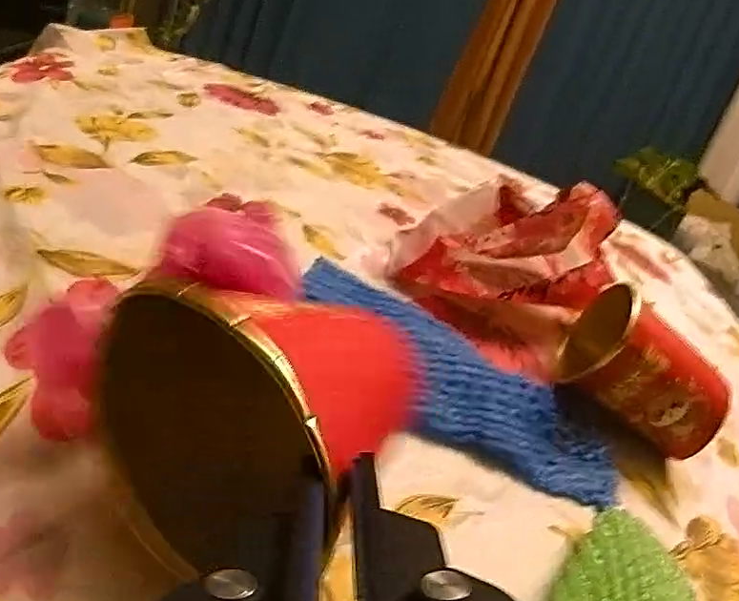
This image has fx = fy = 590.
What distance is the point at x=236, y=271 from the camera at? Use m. Roughly 0.18m
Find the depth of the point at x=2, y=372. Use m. Roughly 0.17m
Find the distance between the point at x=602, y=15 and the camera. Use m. Roughly 2.82m
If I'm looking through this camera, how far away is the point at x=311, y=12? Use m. Roughly 2.90m
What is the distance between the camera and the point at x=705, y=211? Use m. Roughly 2.60m
